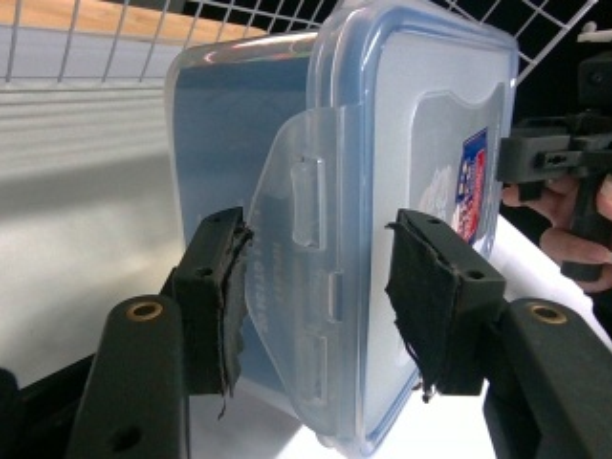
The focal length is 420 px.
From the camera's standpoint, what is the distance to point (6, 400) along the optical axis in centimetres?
5.2

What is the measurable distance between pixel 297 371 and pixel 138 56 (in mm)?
255

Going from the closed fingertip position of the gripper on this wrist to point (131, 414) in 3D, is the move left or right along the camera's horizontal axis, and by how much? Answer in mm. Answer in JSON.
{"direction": "left", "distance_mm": 24}

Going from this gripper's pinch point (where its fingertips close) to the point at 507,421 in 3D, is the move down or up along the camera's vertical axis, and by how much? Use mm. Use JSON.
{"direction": "down", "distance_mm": 24}

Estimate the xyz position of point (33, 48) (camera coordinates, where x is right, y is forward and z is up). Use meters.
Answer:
(-0.156, 0.227, 0.104)

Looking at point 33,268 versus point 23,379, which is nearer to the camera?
point 23,379

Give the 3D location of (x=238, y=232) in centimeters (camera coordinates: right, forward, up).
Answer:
(-1.7, 10.0, -0.1)

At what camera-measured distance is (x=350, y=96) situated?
0.291 feet

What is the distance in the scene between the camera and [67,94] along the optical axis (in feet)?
0.676

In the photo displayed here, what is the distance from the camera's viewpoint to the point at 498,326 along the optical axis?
0.244ft

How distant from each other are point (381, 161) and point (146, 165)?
0.457 ft

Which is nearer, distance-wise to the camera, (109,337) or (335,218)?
(109,337)

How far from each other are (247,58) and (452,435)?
20.0 cm

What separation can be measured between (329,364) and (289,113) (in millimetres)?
63

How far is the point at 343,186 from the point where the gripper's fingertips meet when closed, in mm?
27

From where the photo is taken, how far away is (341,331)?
10.2cm

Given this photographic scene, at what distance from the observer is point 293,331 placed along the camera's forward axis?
114mm

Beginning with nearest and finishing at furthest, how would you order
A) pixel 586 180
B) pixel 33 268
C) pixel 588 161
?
pixel 33 268
pixel 588 161
pixel 586 180

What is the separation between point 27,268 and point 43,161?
0.184 feet

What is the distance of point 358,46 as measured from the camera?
3.47 inches

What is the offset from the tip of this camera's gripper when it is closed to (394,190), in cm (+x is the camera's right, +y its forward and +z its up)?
(2.3, 1.0, 1.9)

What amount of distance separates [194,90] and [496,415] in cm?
10.5

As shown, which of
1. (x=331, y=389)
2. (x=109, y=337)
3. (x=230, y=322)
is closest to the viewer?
(x=109, y=337)

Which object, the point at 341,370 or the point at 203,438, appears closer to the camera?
the point at 341,370

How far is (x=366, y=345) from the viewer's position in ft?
0.344

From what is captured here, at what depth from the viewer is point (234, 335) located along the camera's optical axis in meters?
0.087

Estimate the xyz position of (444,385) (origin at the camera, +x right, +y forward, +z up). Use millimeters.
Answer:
(26, 81, -30)
